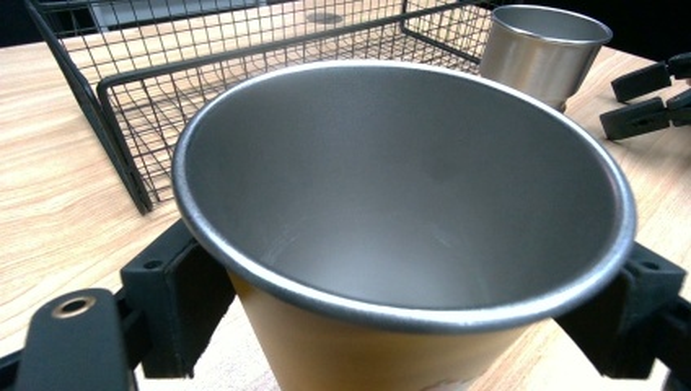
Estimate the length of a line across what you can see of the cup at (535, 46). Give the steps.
True span ≈ 6.6 cm
Edge pixels: (493, 27), (586, 69)
Span in pixels = √((586 - 493)² + (69 - 27)²) = 102 px
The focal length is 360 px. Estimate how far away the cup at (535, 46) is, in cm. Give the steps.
Distance = focal length · true span / span in pixels = 360 · 6.6 / 102 = 23.3 cm
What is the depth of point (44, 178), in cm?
22.1
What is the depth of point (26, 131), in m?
0.255
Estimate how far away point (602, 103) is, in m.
0.341
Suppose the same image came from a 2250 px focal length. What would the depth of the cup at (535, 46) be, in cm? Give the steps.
Distance = focal length · true span / span in pixels = 2250 · 6.6 / 102 = 145.6 cm
